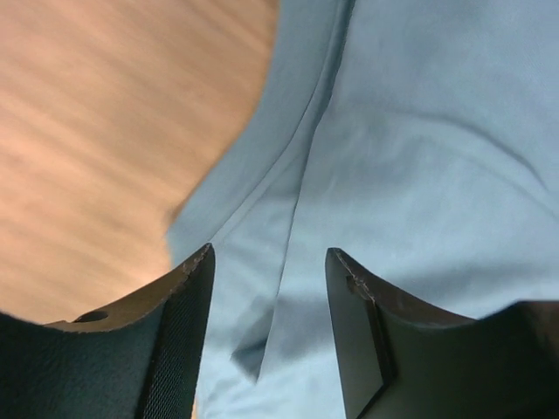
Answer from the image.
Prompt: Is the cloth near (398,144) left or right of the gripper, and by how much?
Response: right by 5.7 cm

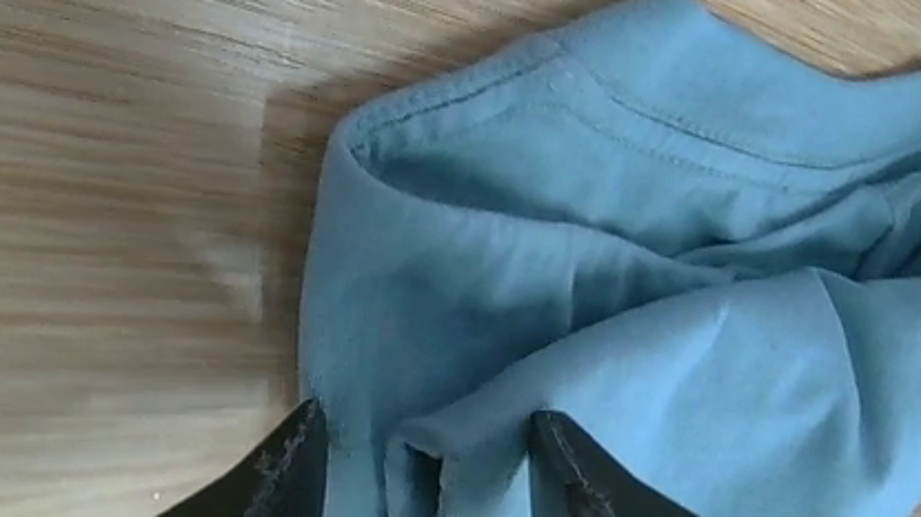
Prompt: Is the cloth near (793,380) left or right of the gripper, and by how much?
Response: right by 8.1 cm

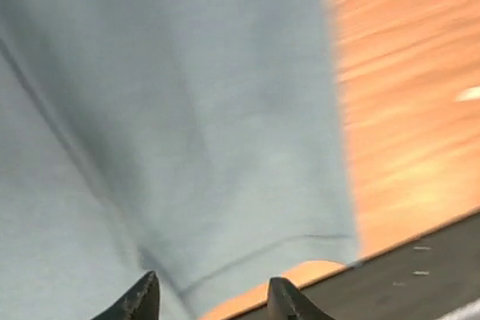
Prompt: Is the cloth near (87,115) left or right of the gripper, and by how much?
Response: left by 5.0 cm

